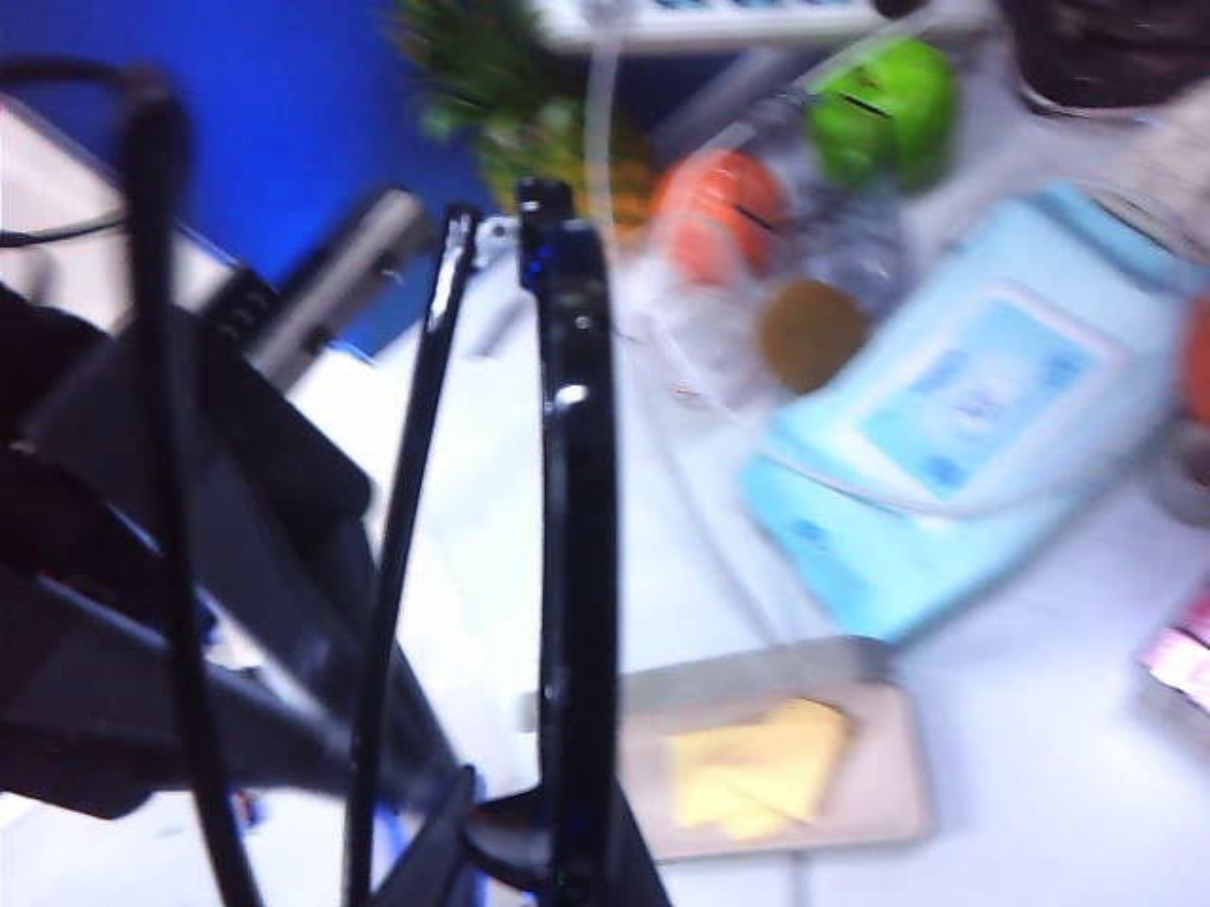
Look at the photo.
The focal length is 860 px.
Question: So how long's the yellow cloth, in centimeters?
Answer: roughly 8.5 cm

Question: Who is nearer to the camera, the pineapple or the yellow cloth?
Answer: the yellow cloth

